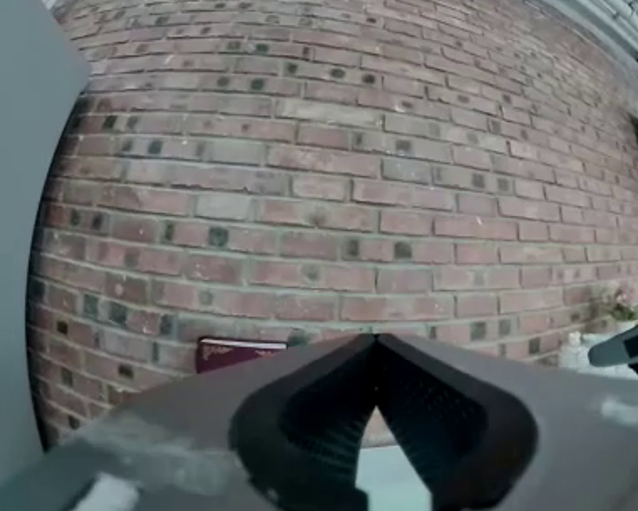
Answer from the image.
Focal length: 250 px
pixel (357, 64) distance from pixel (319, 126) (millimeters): 213
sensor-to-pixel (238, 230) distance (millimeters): 483
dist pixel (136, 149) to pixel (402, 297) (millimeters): 649
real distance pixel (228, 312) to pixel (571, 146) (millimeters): 1073
